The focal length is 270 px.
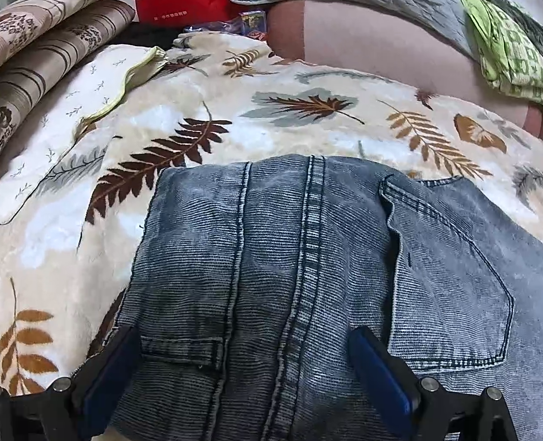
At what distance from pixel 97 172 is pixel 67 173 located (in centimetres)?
5.7

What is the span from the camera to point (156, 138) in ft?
0.764

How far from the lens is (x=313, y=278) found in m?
0.115

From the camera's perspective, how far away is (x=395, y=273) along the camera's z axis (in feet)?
0.401

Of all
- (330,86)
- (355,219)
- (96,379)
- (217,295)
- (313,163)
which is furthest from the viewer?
(330,86)

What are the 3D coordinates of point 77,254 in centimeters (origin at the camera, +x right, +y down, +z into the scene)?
(-12.5, 1.8, 13.7)

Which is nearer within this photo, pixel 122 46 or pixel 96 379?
pixel 96 379

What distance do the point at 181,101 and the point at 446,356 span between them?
32.8cm

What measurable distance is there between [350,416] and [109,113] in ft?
1.460

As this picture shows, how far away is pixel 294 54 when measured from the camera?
540 millimetres

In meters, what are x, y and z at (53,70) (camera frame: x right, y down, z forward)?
(-0.316, -0.251, 0.253)

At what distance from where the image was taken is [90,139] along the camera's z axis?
10.81 inches

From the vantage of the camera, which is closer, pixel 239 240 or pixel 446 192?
pixel 239 240

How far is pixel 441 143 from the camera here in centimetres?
29.2

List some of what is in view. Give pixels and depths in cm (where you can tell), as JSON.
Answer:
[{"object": "blue jeans", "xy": [307, 269], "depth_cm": 11.7}, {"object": "green cloth", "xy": [519, 54]}, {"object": "white cloth", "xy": [70, 122], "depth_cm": 28.3}, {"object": "cream blanket", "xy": [200, 102], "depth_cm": 29.9}]

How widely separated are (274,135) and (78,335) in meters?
0.244

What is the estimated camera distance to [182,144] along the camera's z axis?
0.248 meters

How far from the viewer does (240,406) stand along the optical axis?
7.7 centimetres
